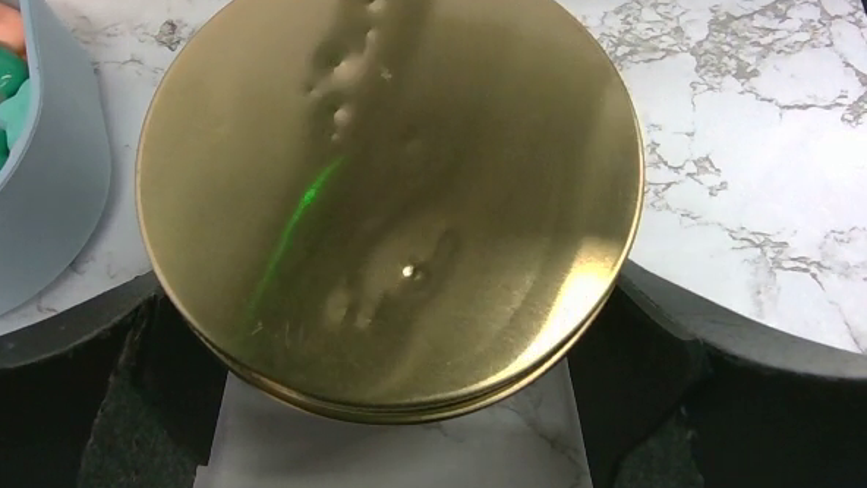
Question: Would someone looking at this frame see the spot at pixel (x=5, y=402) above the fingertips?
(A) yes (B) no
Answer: B

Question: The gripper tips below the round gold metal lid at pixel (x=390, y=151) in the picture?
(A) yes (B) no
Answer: A

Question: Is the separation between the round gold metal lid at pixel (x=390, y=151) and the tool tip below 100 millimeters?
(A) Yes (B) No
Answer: A

